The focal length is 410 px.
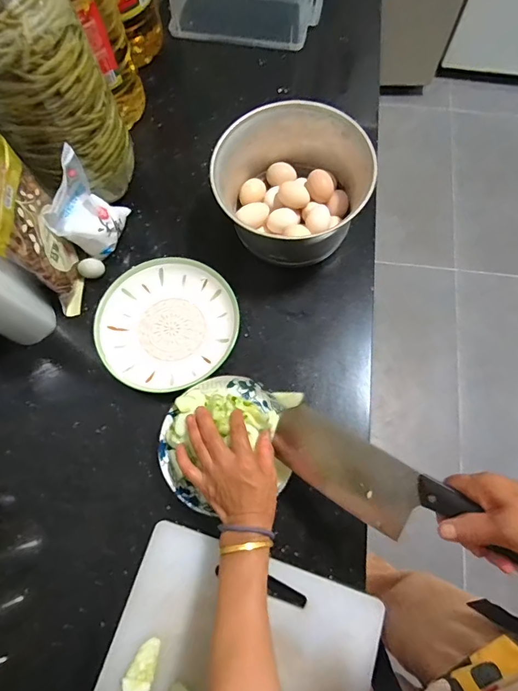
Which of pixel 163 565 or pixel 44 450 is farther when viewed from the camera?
pixel 44 450

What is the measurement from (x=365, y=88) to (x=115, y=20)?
0.482 m

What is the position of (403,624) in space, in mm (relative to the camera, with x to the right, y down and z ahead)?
(230, 443, 654)

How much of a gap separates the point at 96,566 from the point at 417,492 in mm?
396

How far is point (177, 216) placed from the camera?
68.3 centimetres

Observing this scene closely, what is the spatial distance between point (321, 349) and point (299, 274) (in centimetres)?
12.3

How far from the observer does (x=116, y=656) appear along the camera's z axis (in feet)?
1.520

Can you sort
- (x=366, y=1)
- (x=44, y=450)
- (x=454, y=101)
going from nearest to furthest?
(x=44, y=450) → (x=366, y=1) → (x=454, y=101)

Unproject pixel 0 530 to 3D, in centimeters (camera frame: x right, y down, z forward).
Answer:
(-33.2, 23.8, 53.1)

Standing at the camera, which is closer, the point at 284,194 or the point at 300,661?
the point at 300,661

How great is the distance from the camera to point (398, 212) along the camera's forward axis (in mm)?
1696

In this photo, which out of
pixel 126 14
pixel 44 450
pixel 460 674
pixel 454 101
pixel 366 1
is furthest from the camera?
pixel 454 101

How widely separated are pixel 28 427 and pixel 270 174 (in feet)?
1.736

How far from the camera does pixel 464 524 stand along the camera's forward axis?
36.0 cm

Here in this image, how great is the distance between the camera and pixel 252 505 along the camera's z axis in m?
0.452

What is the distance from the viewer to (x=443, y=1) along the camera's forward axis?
1423mm

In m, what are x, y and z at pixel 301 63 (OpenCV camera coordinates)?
(0.088, -0.581, 0.849)

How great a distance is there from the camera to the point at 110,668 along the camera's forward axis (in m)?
0.459

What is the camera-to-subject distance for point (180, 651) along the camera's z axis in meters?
0.469

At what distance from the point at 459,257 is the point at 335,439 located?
52.16 inches

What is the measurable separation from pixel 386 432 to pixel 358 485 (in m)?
0.967

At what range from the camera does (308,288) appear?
2.064ft

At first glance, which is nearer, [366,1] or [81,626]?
[81,626]
